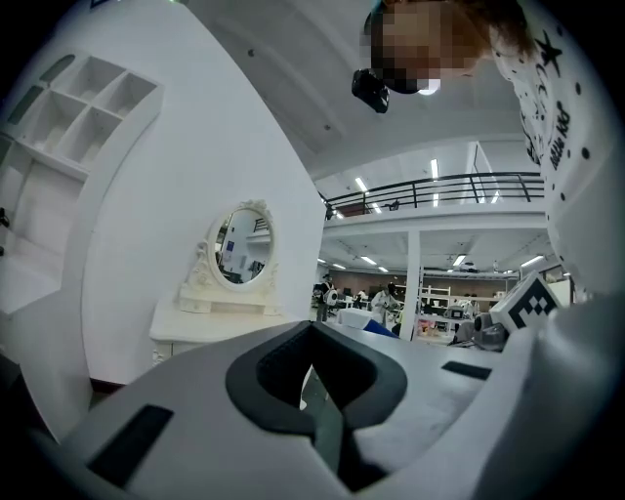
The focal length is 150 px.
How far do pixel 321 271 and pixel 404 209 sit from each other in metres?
4.131

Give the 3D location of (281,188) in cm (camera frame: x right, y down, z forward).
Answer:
(-27.3, -56.5, 128.1)

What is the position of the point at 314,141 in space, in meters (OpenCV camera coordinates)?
(0.108, -3.567, 4.169)

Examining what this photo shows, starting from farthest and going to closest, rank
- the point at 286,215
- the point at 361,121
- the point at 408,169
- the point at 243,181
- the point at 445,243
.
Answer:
the point at 408,169 > the point at 361,121 > the point at 445,243 > the point at 286,215 > the point at 243,181

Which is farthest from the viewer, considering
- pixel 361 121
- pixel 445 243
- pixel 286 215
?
pixel 361 121

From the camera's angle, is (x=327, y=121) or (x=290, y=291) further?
(x=327, y=121)

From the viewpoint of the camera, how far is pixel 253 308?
38.54 inches

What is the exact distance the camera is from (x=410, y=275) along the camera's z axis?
2500 millimetres

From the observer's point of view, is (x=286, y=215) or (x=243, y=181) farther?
(x=286, y=215)

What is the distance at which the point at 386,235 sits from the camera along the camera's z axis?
10.686 ft

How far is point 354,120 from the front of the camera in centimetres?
329.7

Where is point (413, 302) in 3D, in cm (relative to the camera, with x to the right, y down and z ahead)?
(188.1, 95.6, 233.7)

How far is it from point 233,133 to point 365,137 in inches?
165.75

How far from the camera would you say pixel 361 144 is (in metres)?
3.725

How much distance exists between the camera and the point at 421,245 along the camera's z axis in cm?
328.4

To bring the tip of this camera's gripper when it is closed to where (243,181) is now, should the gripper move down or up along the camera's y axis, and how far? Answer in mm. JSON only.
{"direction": "up", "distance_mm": 579}

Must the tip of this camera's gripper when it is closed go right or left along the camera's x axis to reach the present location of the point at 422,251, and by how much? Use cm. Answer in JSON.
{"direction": "right", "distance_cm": 316.8}

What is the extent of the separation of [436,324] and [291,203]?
12.518 feet

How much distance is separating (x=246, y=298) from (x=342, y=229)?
10.503ft

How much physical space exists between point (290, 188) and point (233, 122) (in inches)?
30.39

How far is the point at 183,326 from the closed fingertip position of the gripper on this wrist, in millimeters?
713

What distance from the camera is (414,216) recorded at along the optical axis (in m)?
2.644

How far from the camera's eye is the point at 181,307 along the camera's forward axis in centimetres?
60.7

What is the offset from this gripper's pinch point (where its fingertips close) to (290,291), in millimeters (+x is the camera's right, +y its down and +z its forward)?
(-206, 331, 1241)

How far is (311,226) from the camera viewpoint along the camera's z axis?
161.8 cm

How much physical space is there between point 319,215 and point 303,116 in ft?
12.937

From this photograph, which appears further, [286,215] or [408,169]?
[408,169]
